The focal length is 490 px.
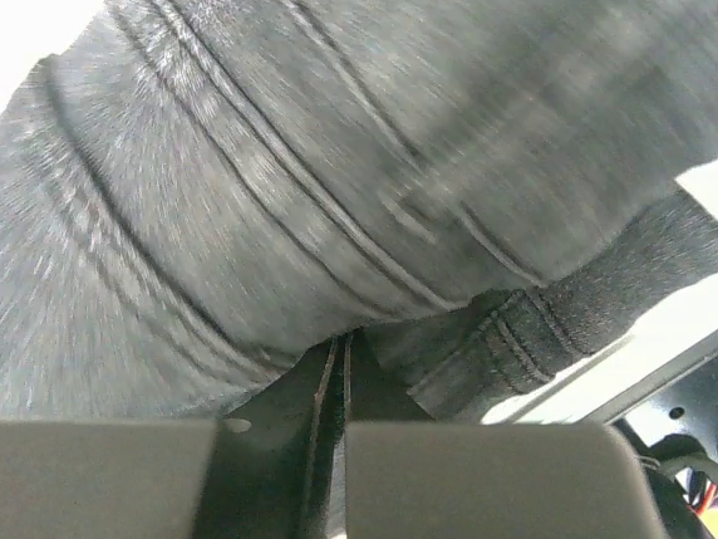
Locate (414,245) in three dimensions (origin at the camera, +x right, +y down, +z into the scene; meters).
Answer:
(0.012, -0.005, 0.114)

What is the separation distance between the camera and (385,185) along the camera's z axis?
0.11 m

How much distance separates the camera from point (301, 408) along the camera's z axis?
8.7 cm

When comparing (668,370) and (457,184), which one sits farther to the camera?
(668,370)

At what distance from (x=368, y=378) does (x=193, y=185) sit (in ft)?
0.20

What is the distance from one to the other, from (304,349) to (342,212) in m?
0.04

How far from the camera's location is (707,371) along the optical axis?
0.651 feet

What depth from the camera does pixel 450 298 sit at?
121mm

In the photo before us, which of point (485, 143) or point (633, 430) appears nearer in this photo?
point (485, 143)

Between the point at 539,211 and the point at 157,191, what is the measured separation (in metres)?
0.09

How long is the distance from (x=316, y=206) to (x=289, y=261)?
0.01 m

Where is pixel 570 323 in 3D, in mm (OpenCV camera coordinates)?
(60, 16, 141)

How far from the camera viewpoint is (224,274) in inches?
4.62

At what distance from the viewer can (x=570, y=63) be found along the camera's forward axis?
103 millimetres

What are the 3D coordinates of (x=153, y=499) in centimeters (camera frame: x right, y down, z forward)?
(-1.4, 1.6, 3.3)

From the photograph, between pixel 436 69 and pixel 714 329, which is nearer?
pixel 436 69

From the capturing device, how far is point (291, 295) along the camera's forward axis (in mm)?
117

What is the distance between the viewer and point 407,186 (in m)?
0.11

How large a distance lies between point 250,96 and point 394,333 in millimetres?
74

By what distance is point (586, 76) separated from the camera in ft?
0.34

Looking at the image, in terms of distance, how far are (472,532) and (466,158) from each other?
0.293 ft
